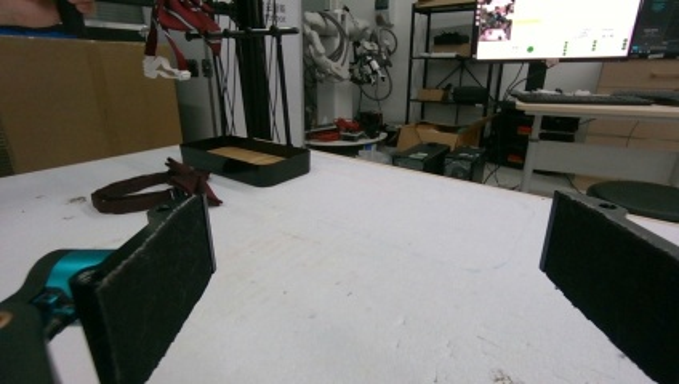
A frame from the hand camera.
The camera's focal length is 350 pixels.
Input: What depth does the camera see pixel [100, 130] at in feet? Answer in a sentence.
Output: It's about 5.3 feet away.
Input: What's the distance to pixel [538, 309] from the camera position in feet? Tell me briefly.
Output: Somewhere near 0.7 feet.
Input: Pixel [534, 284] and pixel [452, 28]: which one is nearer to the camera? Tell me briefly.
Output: Should be pixel [534, 284].
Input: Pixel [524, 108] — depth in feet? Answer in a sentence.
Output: It's 4.2 feet away.
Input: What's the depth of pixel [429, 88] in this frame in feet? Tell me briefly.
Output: Depth: 10.4 feet.
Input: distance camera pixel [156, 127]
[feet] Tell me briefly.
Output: 6.0 feet, roughly.
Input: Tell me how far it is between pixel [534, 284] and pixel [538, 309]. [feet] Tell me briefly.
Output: About 0.1 feet.
